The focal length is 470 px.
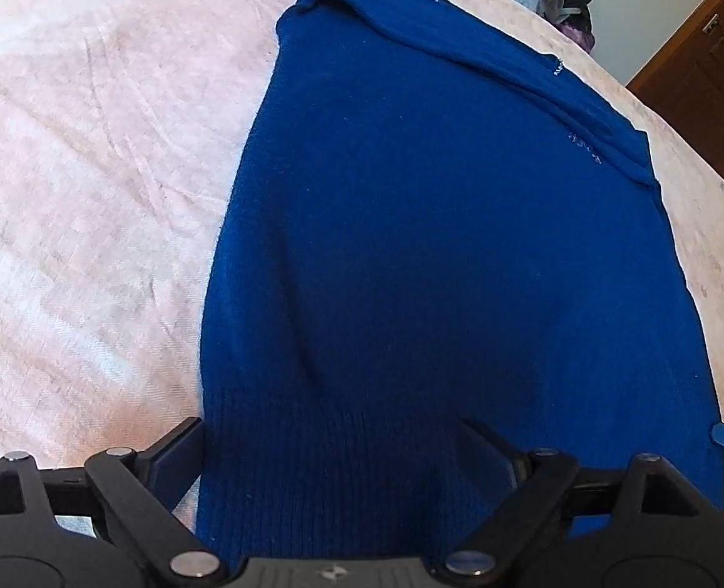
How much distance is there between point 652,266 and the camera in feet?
1.124

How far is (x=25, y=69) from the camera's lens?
0.178 m

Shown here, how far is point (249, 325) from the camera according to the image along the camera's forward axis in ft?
0.541

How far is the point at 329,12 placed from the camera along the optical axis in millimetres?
311

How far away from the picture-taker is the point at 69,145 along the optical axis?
0.560ft

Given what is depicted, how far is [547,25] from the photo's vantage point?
2.192 feet

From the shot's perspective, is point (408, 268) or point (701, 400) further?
point (701, 400)

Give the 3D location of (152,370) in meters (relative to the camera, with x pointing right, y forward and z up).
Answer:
(-0.071, 0.147, -0.026)

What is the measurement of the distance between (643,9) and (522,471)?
2627 mm

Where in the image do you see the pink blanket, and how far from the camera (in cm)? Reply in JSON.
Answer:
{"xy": [25, 179], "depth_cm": 15.4}

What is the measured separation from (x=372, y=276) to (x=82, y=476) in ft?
0.470

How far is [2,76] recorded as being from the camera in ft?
0.556

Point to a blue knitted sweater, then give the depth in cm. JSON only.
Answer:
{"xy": [433, 273], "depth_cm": 21.9}

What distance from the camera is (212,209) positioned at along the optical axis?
0.190m

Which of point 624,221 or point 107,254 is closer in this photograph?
point 107,254

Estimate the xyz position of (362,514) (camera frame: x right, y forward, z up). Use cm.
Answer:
(0.1, 14.5, -7.3)

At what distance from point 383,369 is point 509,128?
246 millimetres

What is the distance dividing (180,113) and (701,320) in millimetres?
450
